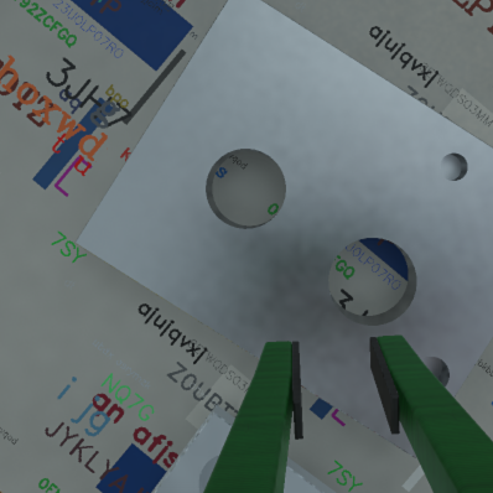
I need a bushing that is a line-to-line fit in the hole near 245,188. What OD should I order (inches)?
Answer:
1.3 inches.
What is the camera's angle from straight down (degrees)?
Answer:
8°.
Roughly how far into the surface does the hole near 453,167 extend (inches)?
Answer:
0.3 inches.
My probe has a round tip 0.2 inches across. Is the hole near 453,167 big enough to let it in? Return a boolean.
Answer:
True
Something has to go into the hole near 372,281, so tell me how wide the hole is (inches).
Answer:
1.4 inches.
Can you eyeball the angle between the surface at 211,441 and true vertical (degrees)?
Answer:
90°.
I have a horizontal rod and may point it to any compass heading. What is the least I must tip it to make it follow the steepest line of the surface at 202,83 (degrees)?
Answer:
0°.
